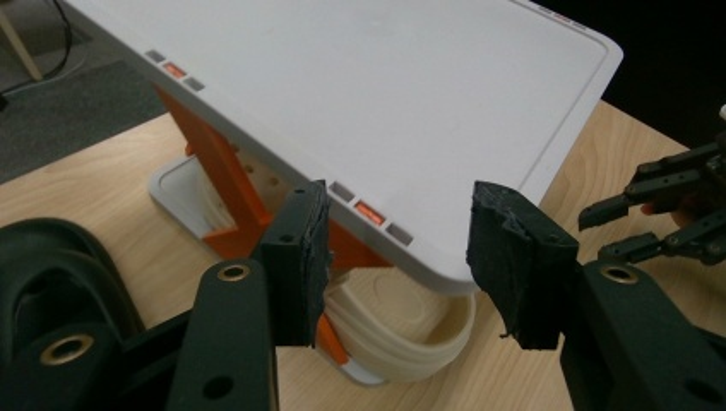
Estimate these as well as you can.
Q: Check which of the spot at pixel (367,194) and the spot at pixel (536,218) is farther from the camera.
A: spot at pixel (367,194)
Q: Check which of the spot at pixel (173,67) and the spot at pixel (478,271) is farther from the camera.
A: spot at pixel (173,67)
Q: Estimate the camera's range to the spot at pixel (45,190). Measure in millimetres.
A: 307
Q: How far into the scene is the spot at pixel (190,254), counting from the camera in millimetres?
A: 295
Q: Next, the distance between the spot at pixel (190,254) and the spot at pixel (45,190). Measure in millimetres.
A: 138
Q: Range to the spot at pixel (529,382) in millimetres?
A: 280
